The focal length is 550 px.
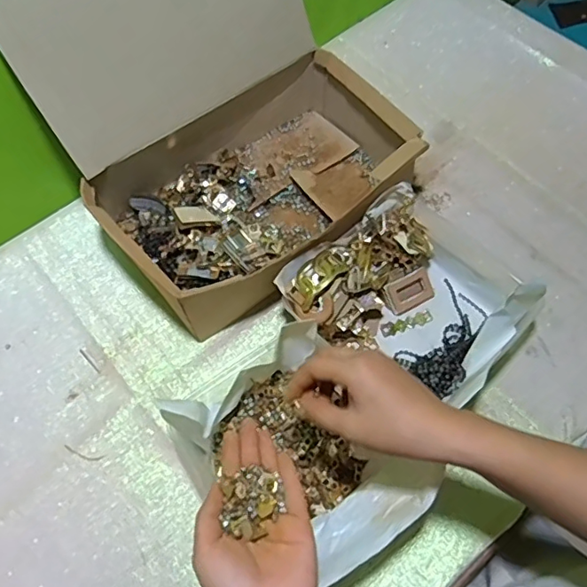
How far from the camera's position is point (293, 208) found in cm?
67.4

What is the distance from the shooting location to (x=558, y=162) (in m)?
0.671

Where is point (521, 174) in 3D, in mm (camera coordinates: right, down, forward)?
(291, -153, 677)

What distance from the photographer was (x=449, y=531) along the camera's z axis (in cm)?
51.0

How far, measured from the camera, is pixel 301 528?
40.7 centimetres

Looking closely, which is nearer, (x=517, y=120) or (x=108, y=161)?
(x=108, y=161)

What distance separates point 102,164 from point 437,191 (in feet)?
1.299

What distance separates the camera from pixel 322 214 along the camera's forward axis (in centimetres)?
65.6

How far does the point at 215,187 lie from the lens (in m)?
0.652

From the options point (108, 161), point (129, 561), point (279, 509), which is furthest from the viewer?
point (108, 161)

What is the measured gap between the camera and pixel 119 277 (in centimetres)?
65.1

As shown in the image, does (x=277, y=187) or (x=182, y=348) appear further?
(x=277, y=187)

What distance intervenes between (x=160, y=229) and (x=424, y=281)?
1.001 feet

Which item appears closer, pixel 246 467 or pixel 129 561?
pixel 246 467

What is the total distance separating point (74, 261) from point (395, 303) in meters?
0.380

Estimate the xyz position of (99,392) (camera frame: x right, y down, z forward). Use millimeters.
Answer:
(-202, 102, 589)

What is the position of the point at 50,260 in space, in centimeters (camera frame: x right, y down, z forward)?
(-28.9, -4.1, 66.0)

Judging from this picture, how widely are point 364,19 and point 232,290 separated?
1.778ft

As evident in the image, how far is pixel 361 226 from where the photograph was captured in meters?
0.573

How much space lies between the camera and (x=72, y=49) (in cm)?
52.2

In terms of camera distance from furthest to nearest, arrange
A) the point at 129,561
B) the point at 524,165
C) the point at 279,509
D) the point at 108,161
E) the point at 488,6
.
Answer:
1. the point at 488,6
2. the point at 524,165
3. the point at 108,161
4. the point at 129,561
5. the point at 279,509

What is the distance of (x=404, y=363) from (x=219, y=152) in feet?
1.163

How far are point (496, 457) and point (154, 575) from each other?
33.3cm
